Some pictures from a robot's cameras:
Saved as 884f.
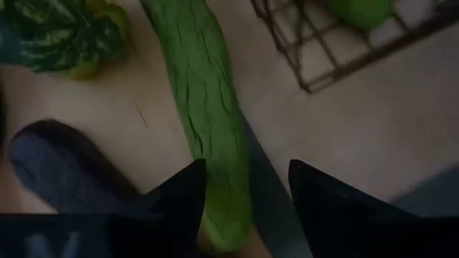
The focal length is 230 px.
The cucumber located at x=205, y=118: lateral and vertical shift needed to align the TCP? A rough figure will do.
24 millimetres left / 20 millimetres up

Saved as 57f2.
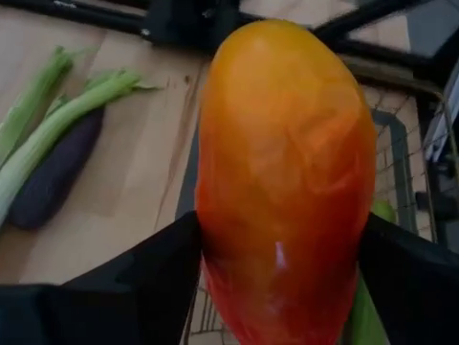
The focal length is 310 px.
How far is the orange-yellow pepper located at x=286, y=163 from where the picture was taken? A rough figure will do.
80 millimetres

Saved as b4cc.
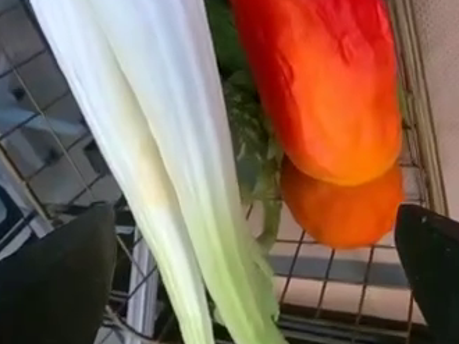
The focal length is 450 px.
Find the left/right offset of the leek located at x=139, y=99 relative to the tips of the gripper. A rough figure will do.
32 millimetres left

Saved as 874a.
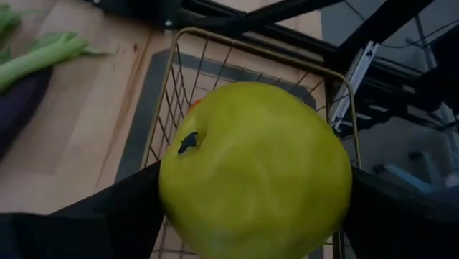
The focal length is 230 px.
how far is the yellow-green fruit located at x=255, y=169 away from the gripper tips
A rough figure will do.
38 millimetres

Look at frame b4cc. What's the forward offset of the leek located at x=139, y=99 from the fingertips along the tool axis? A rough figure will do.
17 millimetres

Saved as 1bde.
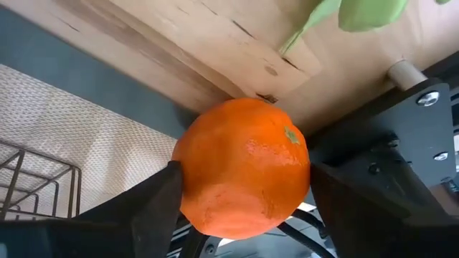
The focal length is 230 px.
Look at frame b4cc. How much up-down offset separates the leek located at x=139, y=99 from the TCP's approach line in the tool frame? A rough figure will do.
26 millimetres up

